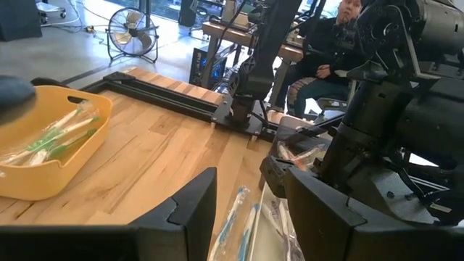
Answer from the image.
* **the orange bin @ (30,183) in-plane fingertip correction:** left 11 inches and down 4 inches
